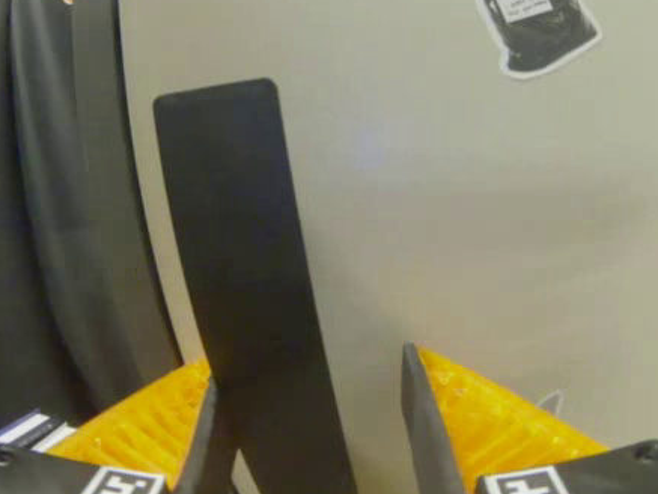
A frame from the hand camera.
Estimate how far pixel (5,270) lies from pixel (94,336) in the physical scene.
191 millimeters
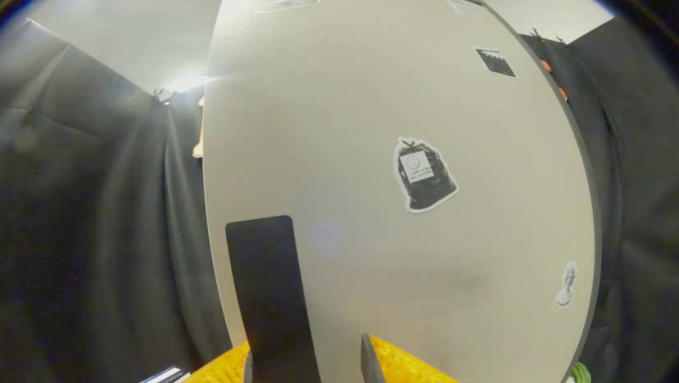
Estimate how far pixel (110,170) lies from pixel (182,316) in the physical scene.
574 millimeters
